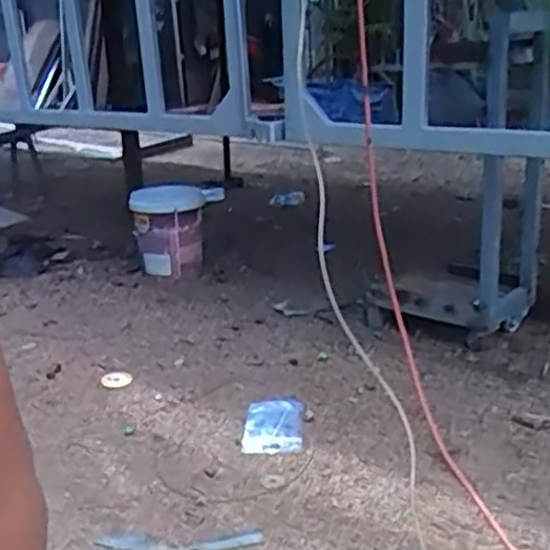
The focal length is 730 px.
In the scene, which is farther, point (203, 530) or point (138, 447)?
point (138, 447)

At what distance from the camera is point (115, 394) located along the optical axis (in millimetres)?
2032

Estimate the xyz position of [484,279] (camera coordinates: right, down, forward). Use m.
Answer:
(0.667, 0.017, 2.389)

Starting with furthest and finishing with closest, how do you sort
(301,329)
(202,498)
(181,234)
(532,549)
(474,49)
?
(181,234)
(301,329)
(474,49)
(202,498)
(532,549)

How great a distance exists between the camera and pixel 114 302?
2666 millimetres

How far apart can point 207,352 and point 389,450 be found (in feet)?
2.475

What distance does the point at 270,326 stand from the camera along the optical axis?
2.413 m

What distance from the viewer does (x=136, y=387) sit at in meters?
2.054

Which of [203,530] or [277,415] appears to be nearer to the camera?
[203,530]

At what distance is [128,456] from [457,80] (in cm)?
138.0

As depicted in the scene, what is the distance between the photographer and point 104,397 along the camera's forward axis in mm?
2025

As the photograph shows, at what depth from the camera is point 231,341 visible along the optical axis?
91.60 inches

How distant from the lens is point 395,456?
1.665 meters

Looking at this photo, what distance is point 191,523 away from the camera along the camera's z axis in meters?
1.499

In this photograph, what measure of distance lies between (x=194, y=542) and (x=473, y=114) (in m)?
1.441

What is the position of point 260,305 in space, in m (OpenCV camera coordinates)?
(-0.052, 0.111, 2.589)

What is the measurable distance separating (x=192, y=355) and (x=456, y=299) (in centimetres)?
82.6

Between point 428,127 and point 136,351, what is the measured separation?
1.097 meters

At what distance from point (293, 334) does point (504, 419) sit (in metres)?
0.717

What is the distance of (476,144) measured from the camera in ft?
6.181

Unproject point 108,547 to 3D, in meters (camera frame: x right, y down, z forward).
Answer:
(-0.327, 0.536, 1.411)

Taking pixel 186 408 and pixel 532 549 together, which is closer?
pixel 532 549

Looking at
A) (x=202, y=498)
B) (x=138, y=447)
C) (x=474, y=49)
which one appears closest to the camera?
(x=202, y=498)
